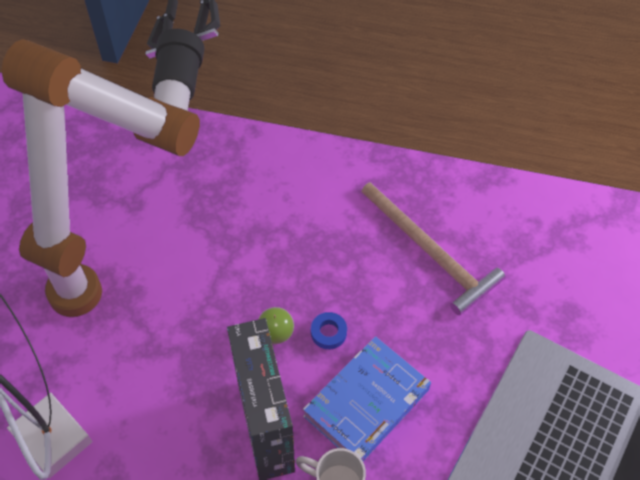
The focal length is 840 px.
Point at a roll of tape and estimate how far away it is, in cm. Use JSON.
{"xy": [326, 340], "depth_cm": 139.4}
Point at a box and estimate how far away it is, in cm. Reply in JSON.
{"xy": [262, 399], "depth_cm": 113.9}
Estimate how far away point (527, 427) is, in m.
1.32
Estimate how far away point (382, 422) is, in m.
1.30
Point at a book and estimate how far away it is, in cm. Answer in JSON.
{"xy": [367, 399], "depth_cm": 132.4}
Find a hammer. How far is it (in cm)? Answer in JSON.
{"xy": [438, 254], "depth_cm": 148.0}
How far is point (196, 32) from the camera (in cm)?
134.7
